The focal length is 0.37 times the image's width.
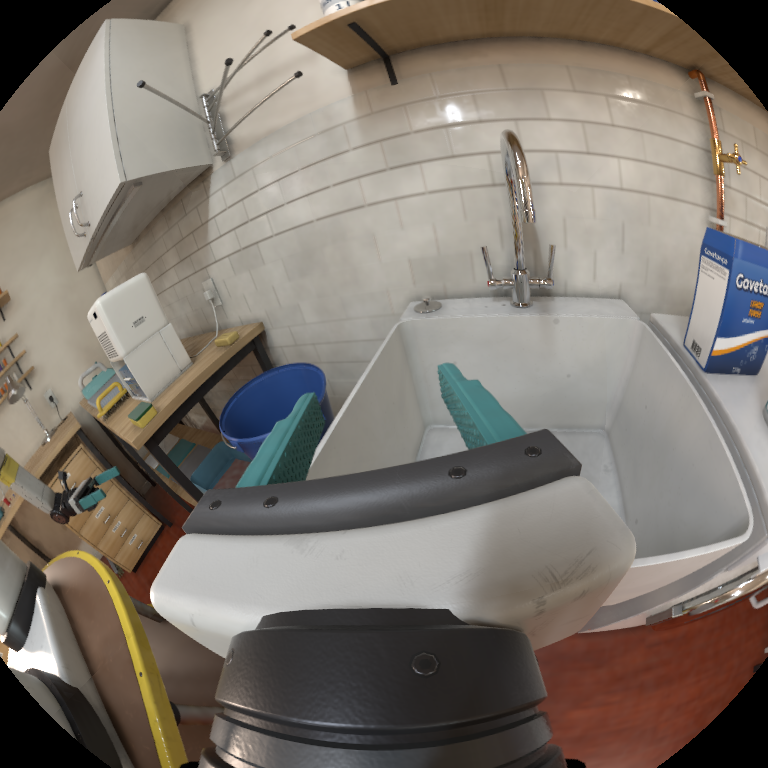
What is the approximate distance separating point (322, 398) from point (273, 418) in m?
0.287

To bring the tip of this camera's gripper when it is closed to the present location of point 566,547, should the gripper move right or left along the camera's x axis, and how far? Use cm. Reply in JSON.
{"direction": "right", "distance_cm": 3.5}

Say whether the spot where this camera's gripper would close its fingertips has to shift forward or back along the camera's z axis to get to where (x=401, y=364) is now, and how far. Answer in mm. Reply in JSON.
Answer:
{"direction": "forward", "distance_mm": 437}

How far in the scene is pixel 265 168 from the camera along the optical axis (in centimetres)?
57.2

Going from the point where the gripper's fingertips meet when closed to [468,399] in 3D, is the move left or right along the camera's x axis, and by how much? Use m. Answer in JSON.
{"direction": "right", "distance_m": 0.041}

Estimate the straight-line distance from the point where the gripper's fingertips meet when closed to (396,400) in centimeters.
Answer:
40.7

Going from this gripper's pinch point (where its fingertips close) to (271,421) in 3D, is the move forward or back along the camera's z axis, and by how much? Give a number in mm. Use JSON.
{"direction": "forward", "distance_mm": 578}

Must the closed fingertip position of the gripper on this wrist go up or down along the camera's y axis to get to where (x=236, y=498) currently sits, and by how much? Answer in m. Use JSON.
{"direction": "down", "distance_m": 0.027}

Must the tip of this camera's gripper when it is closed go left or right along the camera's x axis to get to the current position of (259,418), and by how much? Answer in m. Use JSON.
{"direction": "left", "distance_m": 0.342}

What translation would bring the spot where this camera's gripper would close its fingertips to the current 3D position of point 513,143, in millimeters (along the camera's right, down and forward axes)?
(180, -335, 74)

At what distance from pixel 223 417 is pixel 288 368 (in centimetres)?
21.8

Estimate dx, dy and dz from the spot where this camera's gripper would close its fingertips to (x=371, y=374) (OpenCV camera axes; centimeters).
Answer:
(-1.8, -2.4, 30.7)

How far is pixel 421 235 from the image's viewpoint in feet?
1.957

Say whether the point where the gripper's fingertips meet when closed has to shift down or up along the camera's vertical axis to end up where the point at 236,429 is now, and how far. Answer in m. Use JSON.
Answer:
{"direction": "down", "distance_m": 0.107}

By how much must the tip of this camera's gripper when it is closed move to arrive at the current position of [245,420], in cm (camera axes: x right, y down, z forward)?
(-36.4, 8.9, 50.2)

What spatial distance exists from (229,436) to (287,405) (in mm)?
234

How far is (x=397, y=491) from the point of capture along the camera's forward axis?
65 millimetres

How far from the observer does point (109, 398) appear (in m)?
0.776

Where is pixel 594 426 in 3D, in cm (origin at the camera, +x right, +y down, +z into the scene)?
(54.8, 11.1, 59.2)

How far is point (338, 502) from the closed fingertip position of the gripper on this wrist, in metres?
0.123
